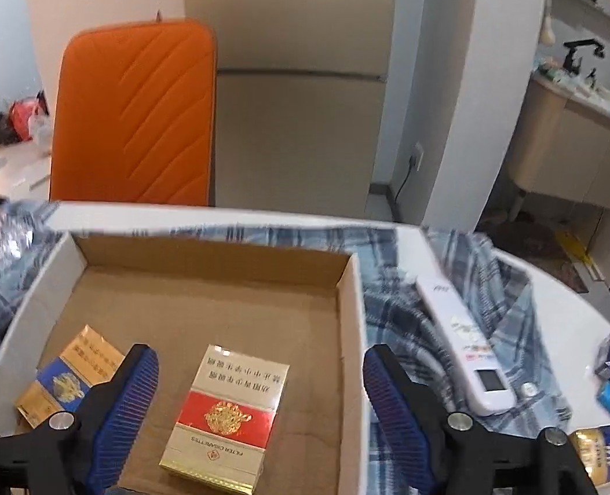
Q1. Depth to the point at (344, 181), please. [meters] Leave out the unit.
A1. 1.06

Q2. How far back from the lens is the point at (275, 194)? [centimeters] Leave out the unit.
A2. 109

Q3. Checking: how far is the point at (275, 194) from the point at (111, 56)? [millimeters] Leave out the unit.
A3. 699

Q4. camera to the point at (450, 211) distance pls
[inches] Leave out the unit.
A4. 48

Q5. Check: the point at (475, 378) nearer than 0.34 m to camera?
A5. yes

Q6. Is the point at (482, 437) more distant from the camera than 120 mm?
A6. no

